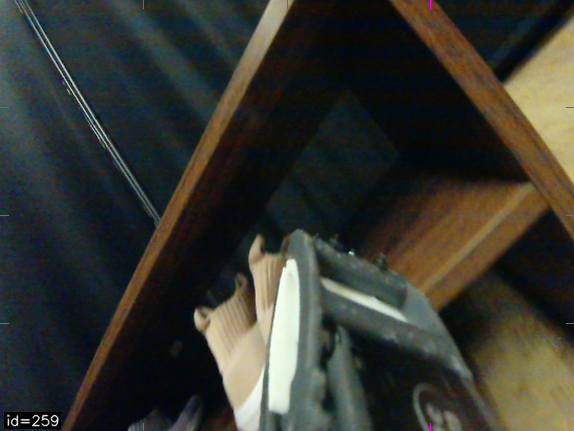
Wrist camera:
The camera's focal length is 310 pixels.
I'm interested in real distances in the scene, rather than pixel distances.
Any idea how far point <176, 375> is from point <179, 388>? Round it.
Straight line: 2 centimetres.
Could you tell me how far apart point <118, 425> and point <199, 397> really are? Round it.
It's about 8 centimetres.
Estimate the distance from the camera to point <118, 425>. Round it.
It's 33 centimetres away.
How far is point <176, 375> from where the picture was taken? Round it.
38 centimetres or so.
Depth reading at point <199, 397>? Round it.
About 35 centimetres from the camera.
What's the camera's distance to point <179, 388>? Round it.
Estimated at 36 centimetres.
